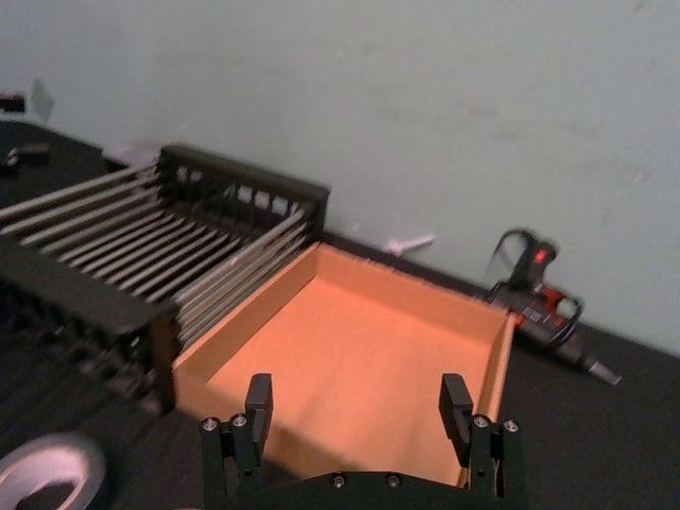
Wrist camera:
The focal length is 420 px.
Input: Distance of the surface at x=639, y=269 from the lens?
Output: 0.409 meters.
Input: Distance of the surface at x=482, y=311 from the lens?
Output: 0.380 meters.
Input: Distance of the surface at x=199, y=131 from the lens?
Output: 0.606 meters.
